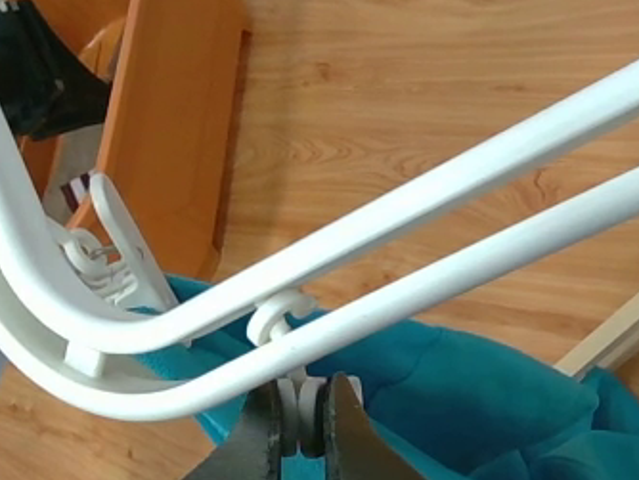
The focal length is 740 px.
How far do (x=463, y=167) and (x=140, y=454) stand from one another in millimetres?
571

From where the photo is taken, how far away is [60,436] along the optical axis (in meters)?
0.669

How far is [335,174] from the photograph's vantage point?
0.620m

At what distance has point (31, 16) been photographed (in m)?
0.621

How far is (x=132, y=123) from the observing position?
540 mm

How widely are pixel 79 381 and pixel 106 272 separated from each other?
3.1cm

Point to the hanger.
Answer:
(515,157)

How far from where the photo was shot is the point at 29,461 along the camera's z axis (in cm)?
67.9

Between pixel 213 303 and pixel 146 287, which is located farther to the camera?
pixel 146 287

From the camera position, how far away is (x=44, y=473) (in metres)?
0.663

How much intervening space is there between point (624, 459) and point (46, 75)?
51.6 cm

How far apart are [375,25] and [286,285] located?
0.581 meters

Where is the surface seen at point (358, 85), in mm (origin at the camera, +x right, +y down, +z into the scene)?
(33, -131, 645)

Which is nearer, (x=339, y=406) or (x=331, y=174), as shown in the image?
(x=339, y=406)

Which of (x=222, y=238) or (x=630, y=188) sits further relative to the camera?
(x=222, y=238)

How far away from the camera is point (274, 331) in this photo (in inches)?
4.65

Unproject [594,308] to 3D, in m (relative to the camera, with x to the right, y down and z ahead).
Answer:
(0.174, 0.044, 0.469)

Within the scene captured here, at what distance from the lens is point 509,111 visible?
0.558m
